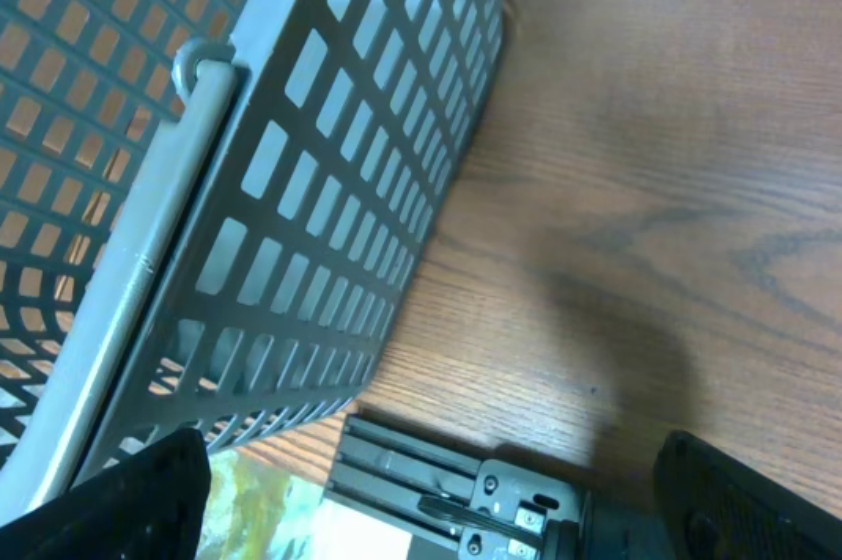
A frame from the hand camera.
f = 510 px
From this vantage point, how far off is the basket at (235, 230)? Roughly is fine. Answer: ~15 centimeters.
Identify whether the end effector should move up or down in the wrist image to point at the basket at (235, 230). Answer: Up.
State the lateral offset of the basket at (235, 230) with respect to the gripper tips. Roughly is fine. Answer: Left: 6 centimeters.
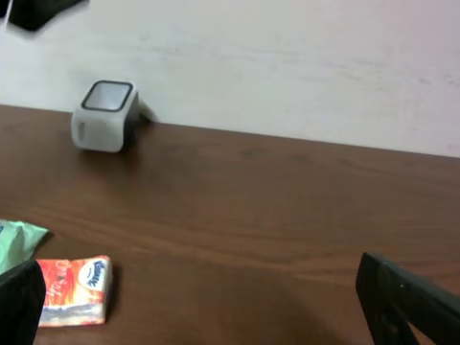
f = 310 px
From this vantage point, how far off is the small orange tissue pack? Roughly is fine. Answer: ~25 centimeters.
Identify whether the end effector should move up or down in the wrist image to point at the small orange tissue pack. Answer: Down.
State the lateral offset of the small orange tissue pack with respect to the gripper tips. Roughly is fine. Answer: Left: 10 centimeters.
